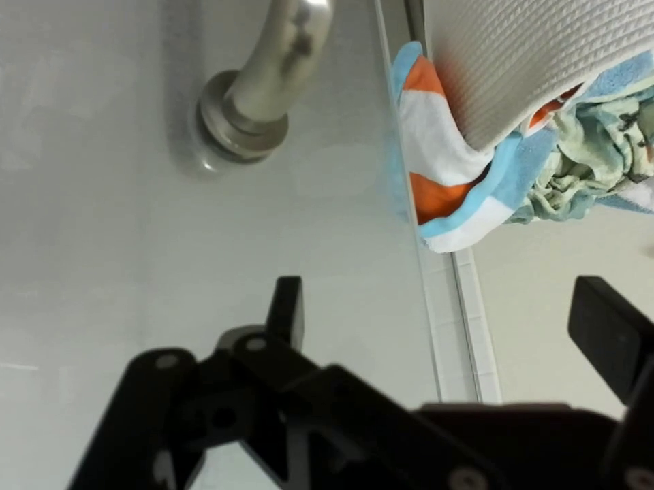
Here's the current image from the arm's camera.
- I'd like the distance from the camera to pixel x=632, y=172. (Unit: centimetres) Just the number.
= 54.2
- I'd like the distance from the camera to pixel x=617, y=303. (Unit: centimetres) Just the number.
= 13.5
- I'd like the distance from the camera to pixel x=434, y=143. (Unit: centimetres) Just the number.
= 49.0
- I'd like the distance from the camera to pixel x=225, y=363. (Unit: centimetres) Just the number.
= 11.5
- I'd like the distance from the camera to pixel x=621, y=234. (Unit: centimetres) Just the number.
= 83.9
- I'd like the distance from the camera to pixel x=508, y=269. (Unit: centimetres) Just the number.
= 95.2
